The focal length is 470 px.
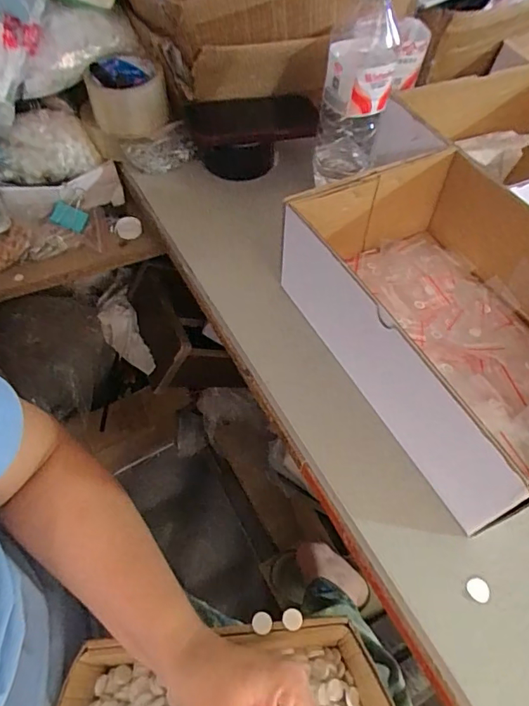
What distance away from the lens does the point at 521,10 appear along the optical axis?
0.706 metres

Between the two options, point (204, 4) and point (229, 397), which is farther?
point (229, 397)

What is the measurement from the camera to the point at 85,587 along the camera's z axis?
0.344 m

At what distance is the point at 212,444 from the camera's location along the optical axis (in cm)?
109.8

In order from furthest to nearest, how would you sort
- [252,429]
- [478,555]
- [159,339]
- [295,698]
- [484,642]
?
1. [252,429]
2. [159,339]
3. [478,555]
4. [484,642]
5. [295,698]

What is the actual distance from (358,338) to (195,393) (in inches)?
27.61

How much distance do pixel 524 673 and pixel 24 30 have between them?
2.391 ft

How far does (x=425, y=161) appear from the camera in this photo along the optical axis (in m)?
0.441

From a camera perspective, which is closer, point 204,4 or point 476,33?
point 204,4

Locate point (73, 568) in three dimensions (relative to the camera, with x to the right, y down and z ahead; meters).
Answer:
(-0.141, 0.160, 0.348)

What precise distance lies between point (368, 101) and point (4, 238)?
0.442m

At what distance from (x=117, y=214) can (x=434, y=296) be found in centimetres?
45.1

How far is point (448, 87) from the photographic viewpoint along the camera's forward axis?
0.565 m

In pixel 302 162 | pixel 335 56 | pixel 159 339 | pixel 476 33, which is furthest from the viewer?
pixel 159 339

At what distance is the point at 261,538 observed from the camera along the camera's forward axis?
3.436ft

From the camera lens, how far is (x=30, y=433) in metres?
0.373

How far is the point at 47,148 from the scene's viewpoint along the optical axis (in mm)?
586

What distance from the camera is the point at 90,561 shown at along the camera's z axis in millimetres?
338

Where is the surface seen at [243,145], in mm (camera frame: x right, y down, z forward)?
(-25, -247, 560)

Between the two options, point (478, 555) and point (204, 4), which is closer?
point (478, 555)

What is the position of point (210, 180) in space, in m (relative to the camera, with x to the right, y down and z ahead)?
(-0.067, -0.214, 0.585)

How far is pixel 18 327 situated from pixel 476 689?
34.76 inches

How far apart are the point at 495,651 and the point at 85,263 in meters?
0.577
